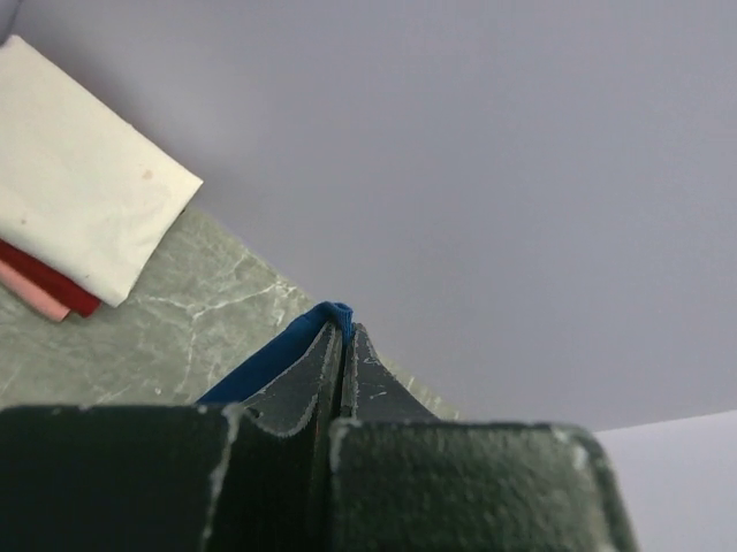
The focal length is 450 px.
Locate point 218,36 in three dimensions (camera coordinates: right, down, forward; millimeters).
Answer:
(-170, -277, 510)

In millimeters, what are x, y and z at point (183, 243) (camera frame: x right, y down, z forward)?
(-269, -53, 661)

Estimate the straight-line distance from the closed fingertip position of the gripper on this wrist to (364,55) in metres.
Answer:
0.44

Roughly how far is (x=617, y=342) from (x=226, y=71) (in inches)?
28.56

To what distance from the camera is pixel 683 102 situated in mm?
471

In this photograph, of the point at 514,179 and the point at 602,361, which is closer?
the point at 514,179

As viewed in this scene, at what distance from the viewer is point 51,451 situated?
0.03m

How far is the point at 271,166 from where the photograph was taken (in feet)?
2.05

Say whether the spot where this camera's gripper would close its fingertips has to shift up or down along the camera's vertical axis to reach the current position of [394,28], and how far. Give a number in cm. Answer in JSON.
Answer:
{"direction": "up", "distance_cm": 28.1}

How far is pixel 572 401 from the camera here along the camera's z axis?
2.983ft

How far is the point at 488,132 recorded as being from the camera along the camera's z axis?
0.53m

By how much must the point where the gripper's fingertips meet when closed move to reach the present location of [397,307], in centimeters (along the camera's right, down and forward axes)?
(6.0, 3.3, 64.5)

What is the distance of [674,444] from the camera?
2.817 ft

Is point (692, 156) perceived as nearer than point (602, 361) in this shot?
Yes

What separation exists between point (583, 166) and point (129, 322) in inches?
23.30

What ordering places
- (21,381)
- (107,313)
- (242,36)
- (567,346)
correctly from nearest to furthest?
(21,381), (242,36), (107,313), (567,346)

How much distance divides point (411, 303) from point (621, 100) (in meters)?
0.43

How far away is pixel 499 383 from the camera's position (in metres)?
0.91

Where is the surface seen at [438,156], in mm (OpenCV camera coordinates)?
(90, -154, 569)

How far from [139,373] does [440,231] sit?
439mm

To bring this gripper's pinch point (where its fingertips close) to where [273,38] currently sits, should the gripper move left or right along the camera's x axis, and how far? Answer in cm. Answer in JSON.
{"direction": "left", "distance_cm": 9.8}

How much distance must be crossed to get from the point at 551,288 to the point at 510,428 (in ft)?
2.35

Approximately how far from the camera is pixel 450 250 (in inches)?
26.66

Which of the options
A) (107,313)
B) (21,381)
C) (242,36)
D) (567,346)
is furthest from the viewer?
(567,346)

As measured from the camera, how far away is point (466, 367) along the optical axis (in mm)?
889

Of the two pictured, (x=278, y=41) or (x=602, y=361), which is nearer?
(x=278, y=41)

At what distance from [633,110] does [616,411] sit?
2.146ft
